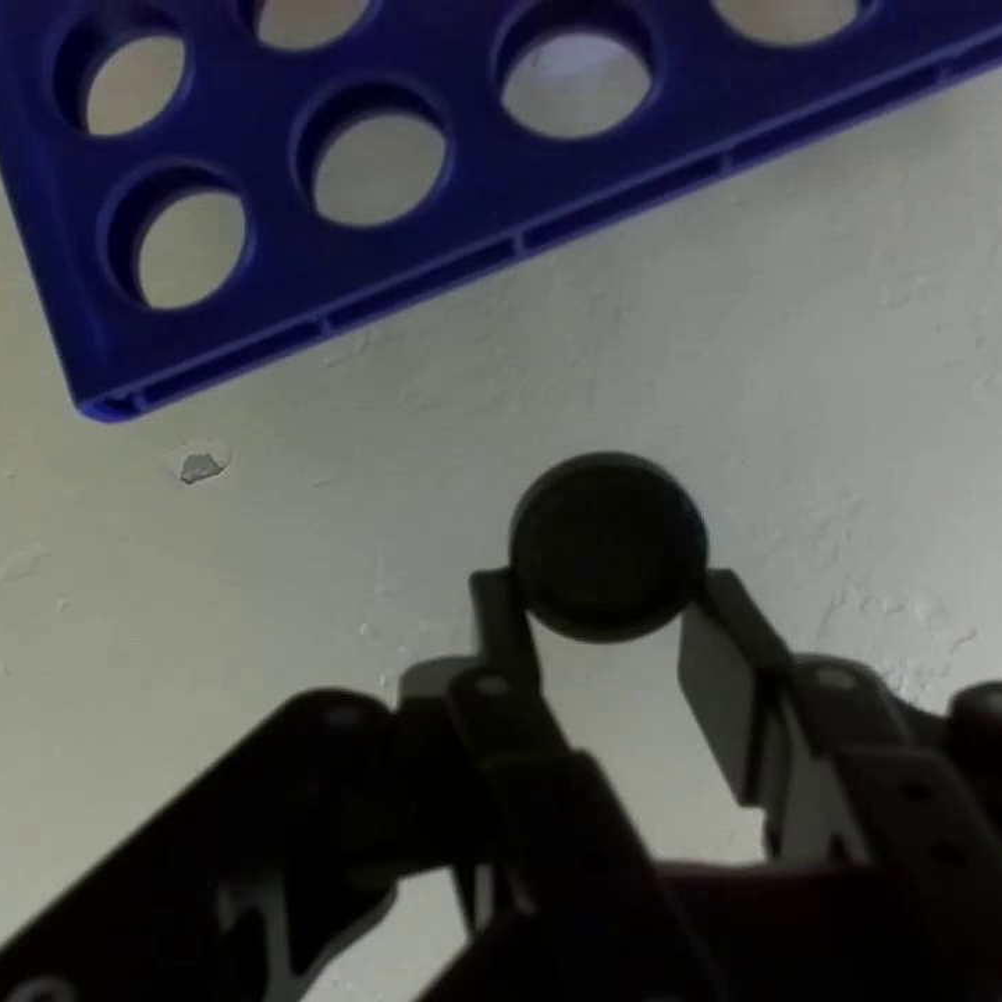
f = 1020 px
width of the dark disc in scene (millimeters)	32
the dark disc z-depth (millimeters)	166
